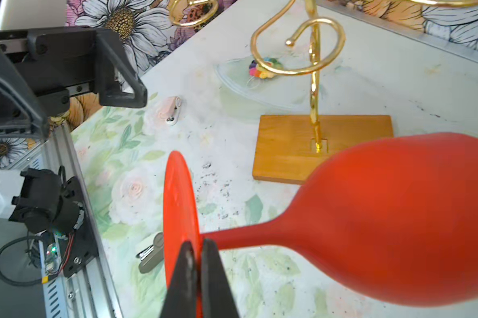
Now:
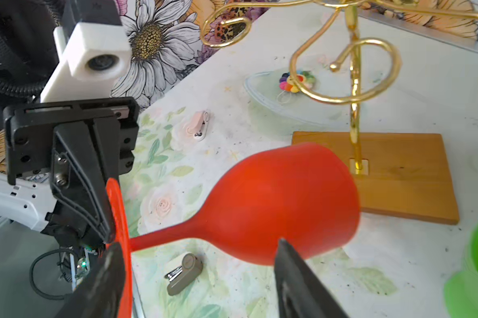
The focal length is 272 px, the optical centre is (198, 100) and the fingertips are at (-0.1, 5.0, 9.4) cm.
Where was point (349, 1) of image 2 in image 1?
out of view
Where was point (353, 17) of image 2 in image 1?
[312, 2]
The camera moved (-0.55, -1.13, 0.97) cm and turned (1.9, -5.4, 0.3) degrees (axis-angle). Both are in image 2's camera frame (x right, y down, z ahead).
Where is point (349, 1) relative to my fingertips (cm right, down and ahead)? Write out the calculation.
In image 1: out of view, so can't triangulate
Depth by eye ≈ 22.0 cm
Right of the camera ≈ 12.3 cm
Down from the camera ≈ -7.5 cm
From the fingertips = (right, down, depth) - fingertips = (12.3, -7.5, 22.0) - (-0.1, 5.0, 9.4) = (12.4, -12.5, 12.6) cm
Between the fingers? no
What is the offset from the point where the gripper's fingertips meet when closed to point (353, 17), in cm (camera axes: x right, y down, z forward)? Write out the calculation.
In image 1: (312, 2)
Lens distortion: small
With the camera's turn undone = (312, 2) rotated by (-1.9, 5.4, -0.3) degrees = (341, 7)
Parallax in x = 341 - 353 = -12 px
Pixels from centre = 341 - 198 = 143 px
Depth = (focal length · move right - pixels from centre · move ahead) / parallax = (272 · (-0.55) - 143 · 0.97) / (-12) = (-149.6 - 138.71) / (-12) = -288.31 / (-12) = 24.0 cm
Right of the camera ≈ 13.7 cm
Down from the camera ≈ -7.0 cm
From the fingertips = (right, down, depth) - fingertips = (13.7, -7.0, 24.0) - (-0.1, 5.0, 9.4) = (13.8, -12.0, 14.6) cm
Between the fingers? no
